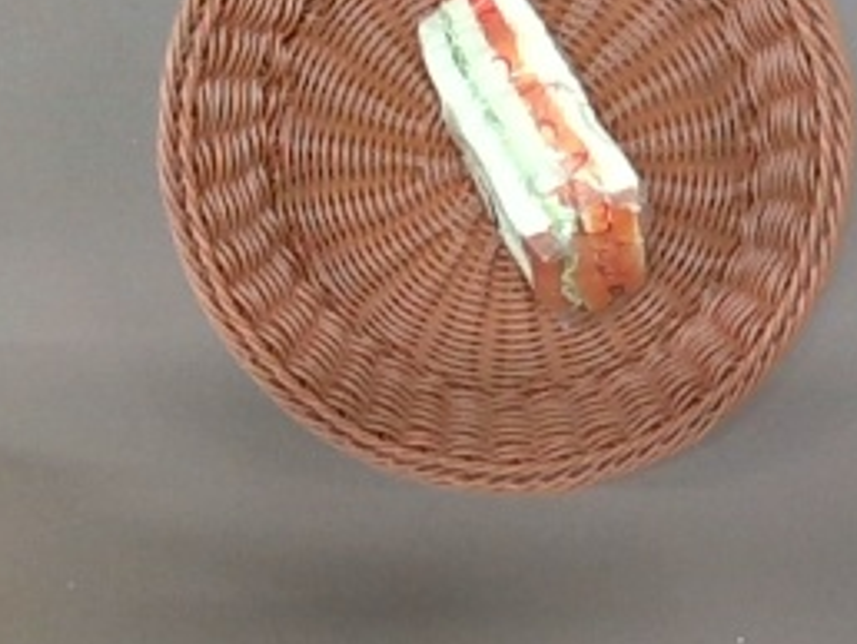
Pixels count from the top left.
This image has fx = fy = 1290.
Set down on a tray, which would leave less free space on it, the sandwich or the round reddish-brown basket near (317, 161)?
the round reddish-brown basket
If each had a box made to fit it snugly and you swapped their boxes, which would not fit in its new box, the round reddish-brown basket near (317, 161) or the sandwich?
the round reddish-brown basket
